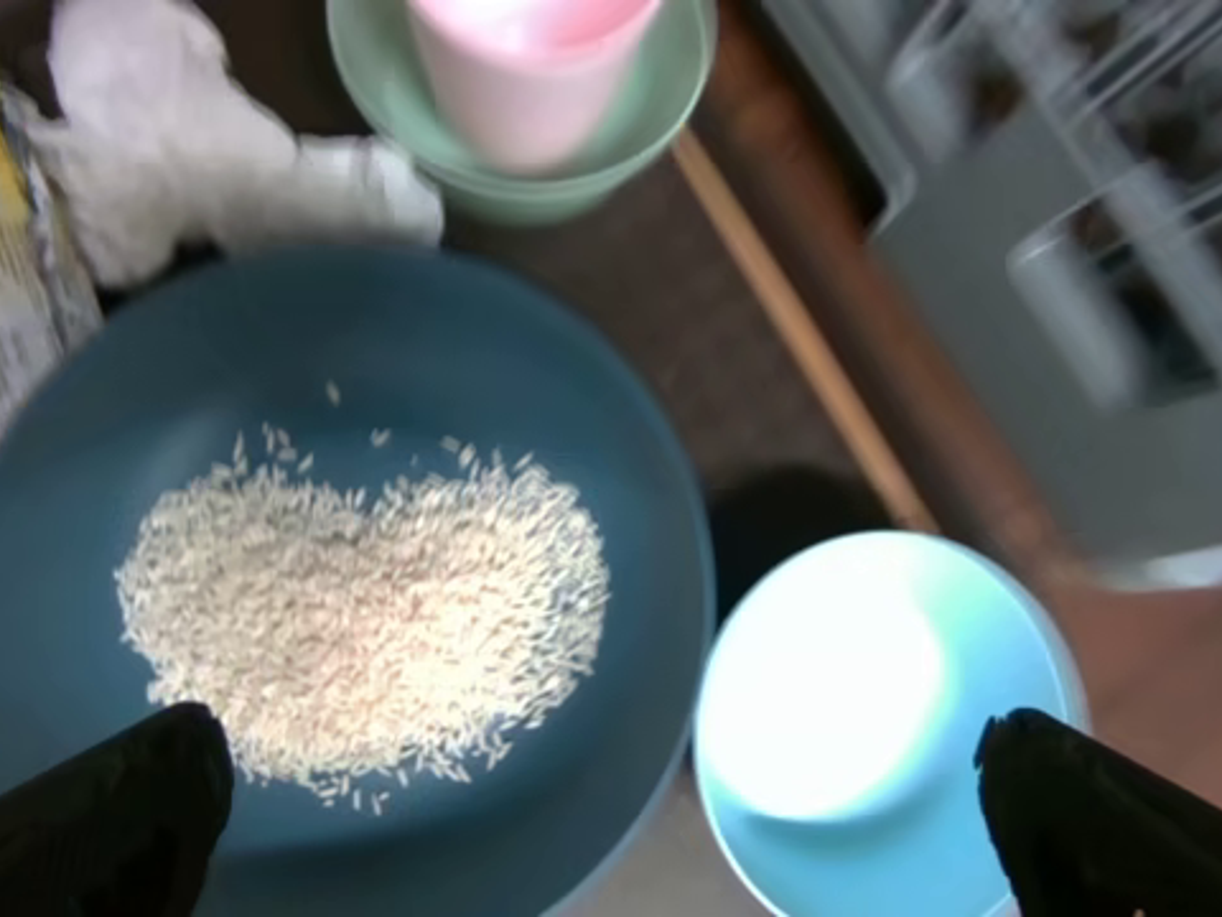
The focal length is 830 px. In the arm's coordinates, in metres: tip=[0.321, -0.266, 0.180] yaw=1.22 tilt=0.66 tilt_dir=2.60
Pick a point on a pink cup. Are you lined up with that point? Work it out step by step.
Pink cup: at (528, 59)
Spot straight below the gripper: (516, 664)
Offset right in the image ≈ -0.007 m
Offset up in the image ≈ 0.156 m
Image right, in the arm's axes = (cos(yaw), sin(yaw)) = (cos(1.22), sin(1.22)) = (0.344, 0.939)
Image up, in the arm's axes = (-sin(yaw), cos(yaw)) = (-0.939, 0.344)
Move = offset right × image right + offset up × image up = -0.007 × (0.344, 0.939) + 0.156 × (-0.939, 0.344) = (-0.149, 0.047) m
New position = tip + move = (0.321, -0.266) + (-0.149, 0.047) = (0.172, -0.219) m
Distance to move = √((-0.149)² + 0.047²) = 0.156 m
Lined up (within 0.02 m)? 0.156 ≥ 0.02, so no
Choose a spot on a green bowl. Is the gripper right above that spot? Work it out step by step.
Green bowl: at (574, 192)
Spot straight below the gripper: (516, 664)
Offset right in the image ≈ 0.011 m
Offset up in the image ≈ 0.146 m
Image right, in the arm's axes = (cos(yaw), sin(yaw)) = (cos(1.22), sin(1.22)) = (0.344, 0.939)
Image up, in the arm's axes = (-sin(yaw), cos(yaw)) = (-0.939, 0.344)
Move = offset right × image right + offset up × image up = 0.011 × (0.344, 0.939) + 0.146 × (-0.939, 0.344) = (-0.133, 0.061) m
New position = tip + move = (0.321, -0.266) + (-0.133, 0.061) = (0.188, -0.205) m
Distance to move = √((-0.133)² + 0.061²) = 0.146 m
Lined up (within 0.02 m)? 0.146 ≥ 0.02, so no
